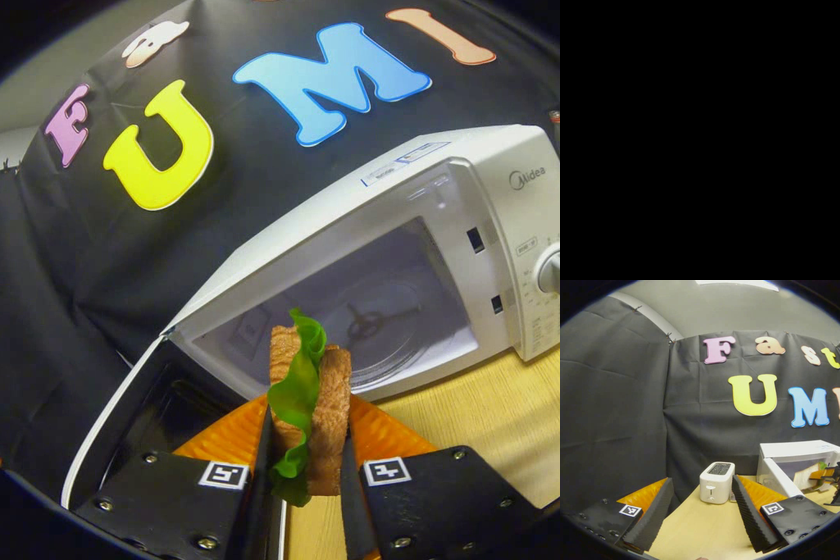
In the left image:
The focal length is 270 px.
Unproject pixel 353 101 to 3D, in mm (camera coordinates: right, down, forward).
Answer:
(132, -392, 383)

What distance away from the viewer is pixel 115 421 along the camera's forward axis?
0.466ft

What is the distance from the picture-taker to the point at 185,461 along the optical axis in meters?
0.063

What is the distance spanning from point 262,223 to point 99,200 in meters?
0.488

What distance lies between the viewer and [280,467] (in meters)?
0.084

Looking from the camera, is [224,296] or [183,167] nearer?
[224,296]

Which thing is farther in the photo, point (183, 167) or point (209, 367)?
point (183, 167)

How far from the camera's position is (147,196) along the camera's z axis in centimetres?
54.6

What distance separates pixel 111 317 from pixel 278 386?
2.702 ft

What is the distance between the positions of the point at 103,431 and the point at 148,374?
0.263 ft

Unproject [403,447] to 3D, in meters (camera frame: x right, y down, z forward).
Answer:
(0.045, 0.072, 0.073)

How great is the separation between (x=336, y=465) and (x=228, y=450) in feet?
0.156

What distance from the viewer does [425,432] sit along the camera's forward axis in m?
0.196

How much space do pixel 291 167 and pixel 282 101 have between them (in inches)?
6.45

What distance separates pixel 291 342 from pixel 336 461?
0.067 metres

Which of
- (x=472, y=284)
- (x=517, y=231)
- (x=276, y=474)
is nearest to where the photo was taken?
(x=276, y=474)

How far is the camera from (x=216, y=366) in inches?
10.44

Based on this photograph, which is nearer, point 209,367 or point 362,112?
point 209,367

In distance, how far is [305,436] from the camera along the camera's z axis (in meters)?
0.095

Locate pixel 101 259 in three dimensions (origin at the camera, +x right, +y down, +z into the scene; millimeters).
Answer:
(-537, -71, 658)

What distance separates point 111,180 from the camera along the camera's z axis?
0.547 m

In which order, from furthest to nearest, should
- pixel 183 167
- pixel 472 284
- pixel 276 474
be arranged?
pixel 183 167, pixel 472 284, pixel 276 474

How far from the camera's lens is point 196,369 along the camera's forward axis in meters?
0.253
